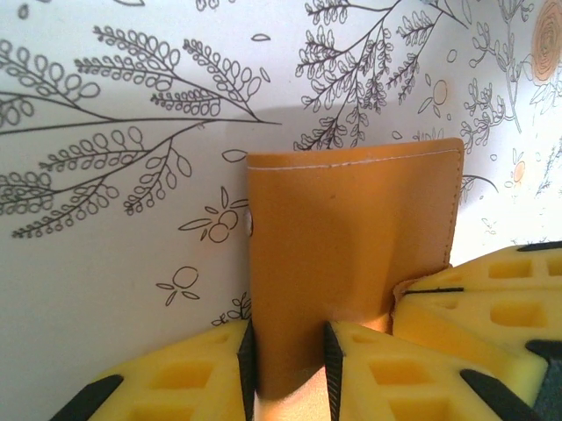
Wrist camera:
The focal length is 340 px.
> So is the spot at column 79, row 298 further from the camera than 4 centimeters, would you say? Yes or no?
Yes.
> So how far away from us is the spot at column 342, row 237 in this picture? I need it in cm.
The camera is 8.6 centimeters from the spot at column 342, row 237.
> What's the camera's distance to the folded card holder located at column 351, row 228? I need it in cm.
That's 8.7 centimeters.
> I want to know how far the spot at column 163, row 117 is from the camera. I need it in cm.
It's about 6.9 centimeters away.
> So how far is the spot at column 228, row 359 from the folded card holder located at column 351, row 228? I need it in cm.
I get 4.2 centimeters.
> Let me know the depth of the spot at column 267, row 303. I need it in cm.
It's about 8.1 centimeters away.
> Distance between the spot at column 342, row 237 and the spot at column 358, row 251 please
I need it in cm.
About 0.8 centimeters.
